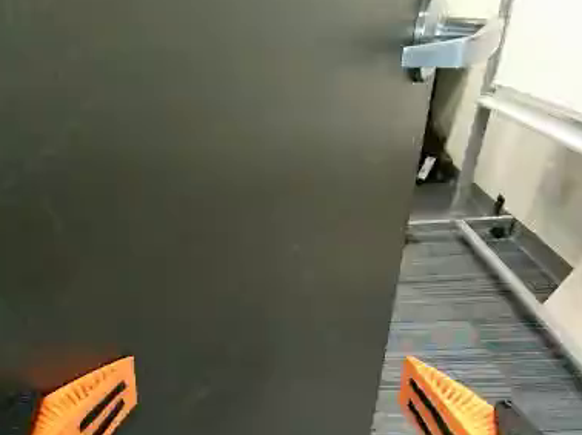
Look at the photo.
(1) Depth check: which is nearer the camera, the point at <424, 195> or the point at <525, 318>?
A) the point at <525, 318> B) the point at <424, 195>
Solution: A)
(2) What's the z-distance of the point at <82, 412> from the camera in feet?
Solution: 0.4 feet
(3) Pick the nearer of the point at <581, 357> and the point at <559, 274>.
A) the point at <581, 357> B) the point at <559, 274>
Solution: A)
